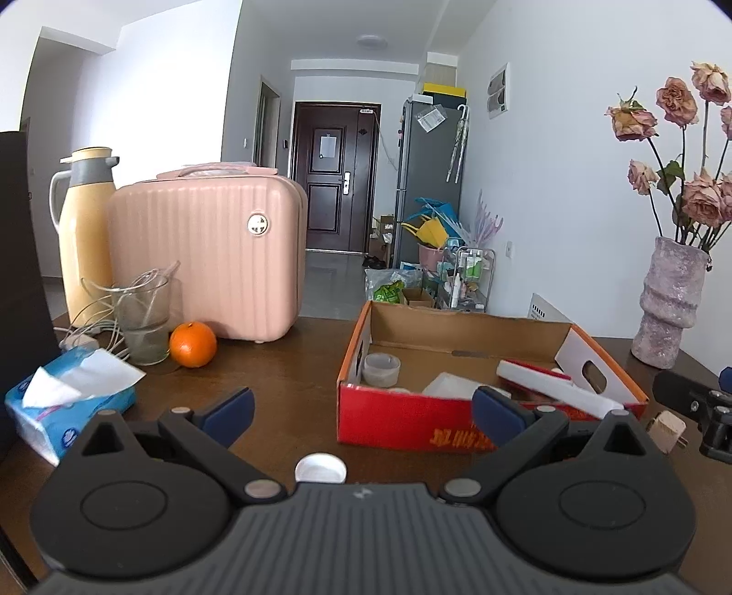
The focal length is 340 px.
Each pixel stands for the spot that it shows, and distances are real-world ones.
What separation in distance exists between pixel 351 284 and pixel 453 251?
1502 mm

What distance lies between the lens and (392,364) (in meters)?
0.421

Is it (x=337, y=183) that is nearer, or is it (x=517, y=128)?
(x=517, y=128)

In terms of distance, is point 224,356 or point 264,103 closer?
point 224,356

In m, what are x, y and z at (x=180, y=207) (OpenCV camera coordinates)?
(-0.240, -0.128, 0.390)

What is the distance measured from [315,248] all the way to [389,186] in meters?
1.344

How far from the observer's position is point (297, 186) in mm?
473

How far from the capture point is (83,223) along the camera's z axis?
1.321 feet

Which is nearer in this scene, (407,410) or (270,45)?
(407,410)

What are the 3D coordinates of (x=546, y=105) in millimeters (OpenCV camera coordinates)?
(868, -951, 1261)

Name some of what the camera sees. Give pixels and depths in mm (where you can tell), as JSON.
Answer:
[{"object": "white cap", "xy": [320, 468], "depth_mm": 256}, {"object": "white carton", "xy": [446, 385], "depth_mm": 344}, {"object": "beige block", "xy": [666, 430]}, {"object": "red cardboard box", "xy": [403, 424], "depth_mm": 287}, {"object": "pink hard case", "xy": [206, 256], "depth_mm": 417}, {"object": "grey tape roll", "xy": [381, 369], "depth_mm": 393}]

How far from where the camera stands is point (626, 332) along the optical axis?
815mm

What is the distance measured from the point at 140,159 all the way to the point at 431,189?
255.2 cm

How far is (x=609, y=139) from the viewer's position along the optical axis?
847 millimetres

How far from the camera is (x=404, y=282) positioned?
2.693 m

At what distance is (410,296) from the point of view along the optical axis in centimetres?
247.5

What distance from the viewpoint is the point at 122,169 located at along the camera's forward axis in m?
2.262

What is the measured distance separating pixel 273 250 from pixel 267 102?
151.68 inches
